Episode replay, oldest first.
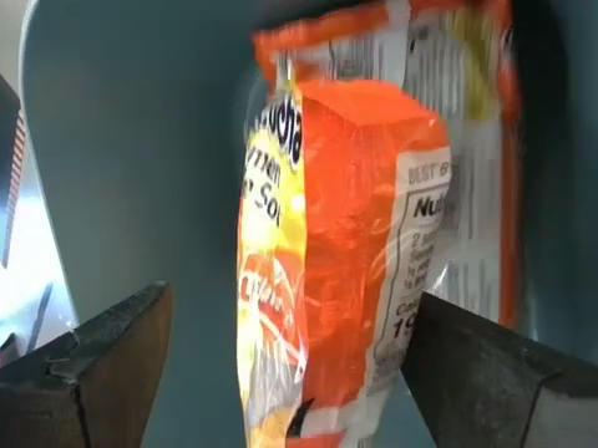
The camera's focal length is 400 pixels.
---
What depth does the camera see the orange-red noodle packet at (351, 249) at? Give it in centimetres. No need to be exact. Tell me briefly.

About 7cm.

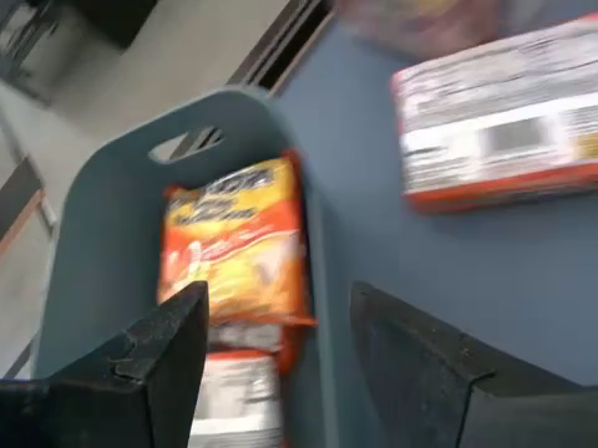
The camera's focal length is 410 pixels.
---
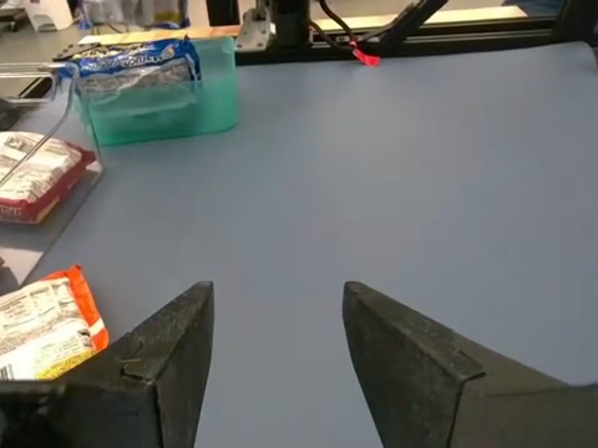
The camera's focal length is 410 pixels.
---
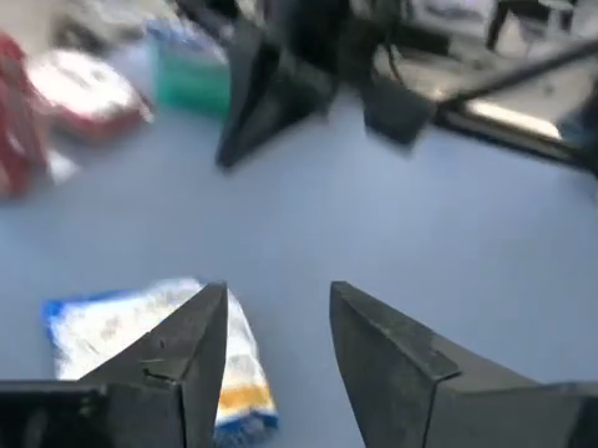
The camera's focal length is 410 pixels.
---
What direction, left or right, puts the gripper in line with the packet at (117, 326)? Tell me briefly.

Looks like left.

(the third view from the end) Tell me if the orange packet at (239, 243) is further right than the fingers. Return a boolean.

false

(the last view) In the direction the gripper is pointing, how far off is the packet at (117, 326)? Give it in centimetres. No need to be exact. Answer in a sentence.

I'd say 12cm.

